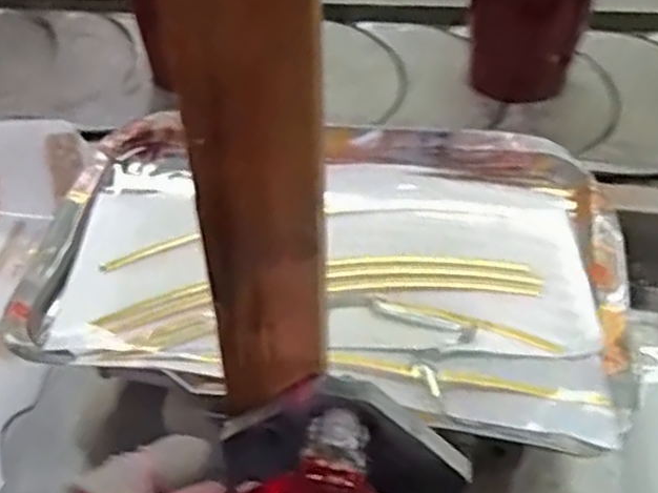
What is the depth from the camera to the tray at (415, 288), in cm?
43.1
